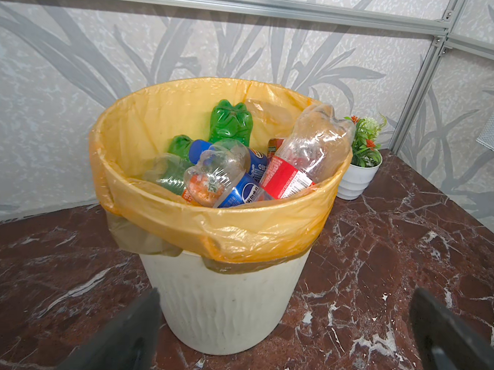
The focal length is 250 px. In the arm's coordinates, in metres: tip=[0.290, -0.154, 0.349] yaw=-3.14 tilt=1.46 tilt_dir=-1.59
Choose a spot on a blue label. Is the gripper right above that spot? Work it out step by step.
Blue label: at (241, 195)
Going straight down, the gripper lands: below the image
Error right in the image ~ -0.030 m
Error up in the image ~ 0.152 m
Image right, in the arm's axes = (cos(yaw), sin(yaw)) = (cos(-3.14), sin(-3.14)) = (-1.000, -0.002)
Image up, in the arm's axes = (-sin(yaw), cos(yaw)) = (0.002, -1.000)
Move = error right * image right + error up * image up = -0.030 * (-1.000, -0.002) + 0.152 * (0.002, -1.000) = (0.030, -0.152) m
New position = tip + move = (0.290, -0.154) + (0.030, -0.152) = (0.320, -0.306) m
Distance to move = sqrt(0.030**2 + (-0.152)**2) = 0.155 m
Lined up (within 0.02 m)? 0.155 >= 0.02, so no
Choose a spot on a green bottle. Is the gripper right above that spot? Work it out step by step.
Green bottle: at (231, 119)
Going straight down, the gripper lands: below the image
Error right in the image ~ -0.063 m
Error up in the image ~ 0.287 m
Image right, in the arm's axes = (cos(yaw), sin(yaw)) = (cos(-3.14), sin(-3.14)) = (-1.000, -0.002)
Image up, in the arm's axes = (-sin(yaw), cos(yaw)) = (0.002, -1.000)
Move = error right * image right + error up * image up = -0.063 * (-1.000, -0.002) + 0.287 * (0.002, -1.000) = (0.064, -0.287) m
New position = tip + move = (0.290, -0.154) + (0.064, -0.287) = (0.354, -0.441) m
Distance to move = sqrt(0.064**2 + (-0.287)**2) = 0.294 m
Lined up (within 0.02 m)? 0.294 >= 0.02, so no
